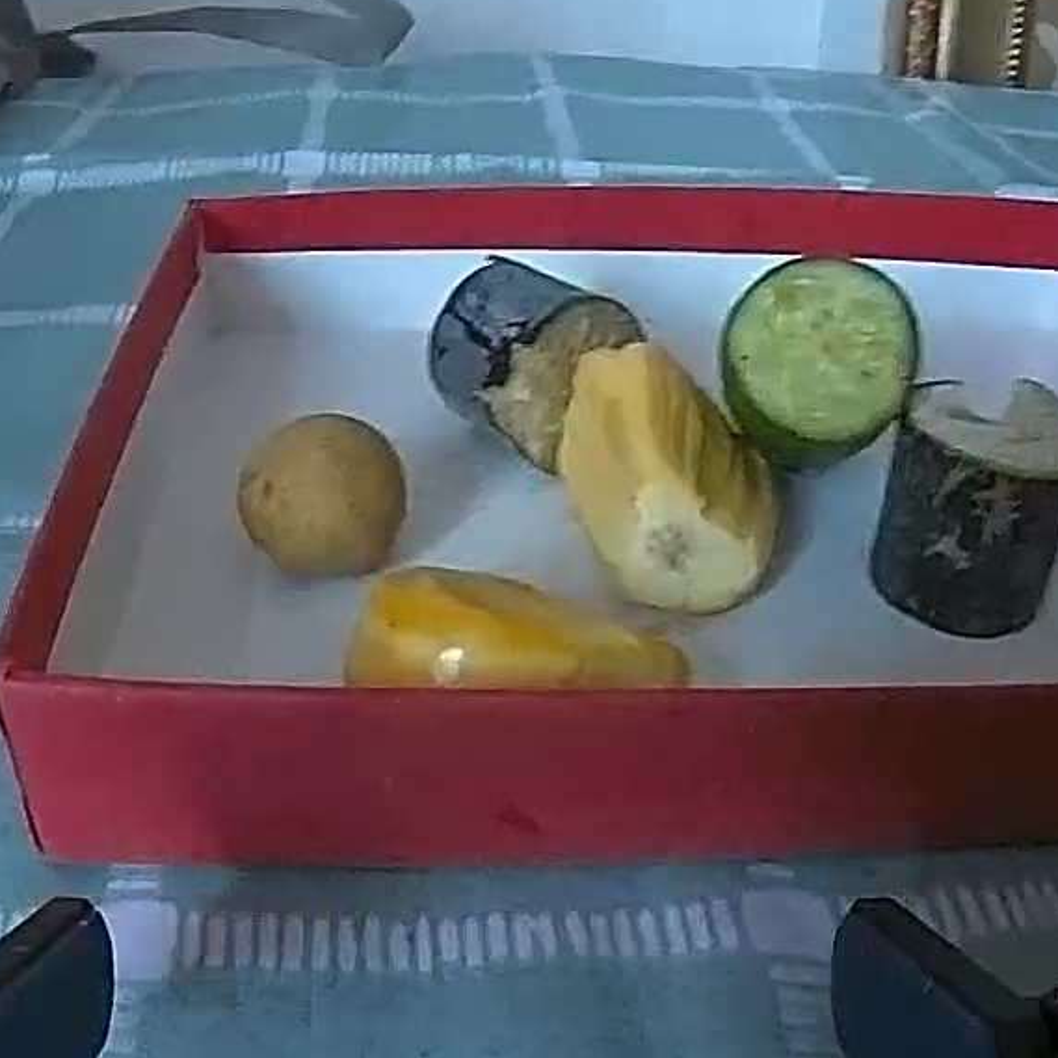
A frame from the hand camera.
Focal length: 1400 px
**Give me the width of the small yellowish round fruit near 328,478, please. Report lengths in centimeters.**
2.9 cm

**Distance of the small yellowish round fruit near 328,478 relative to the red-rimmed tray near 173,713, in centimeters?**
7.2 cm

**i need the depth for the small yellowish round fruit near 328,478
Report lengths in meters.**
0.232 m

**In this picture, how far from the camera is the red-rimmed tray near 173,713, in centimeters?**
17.0 cm

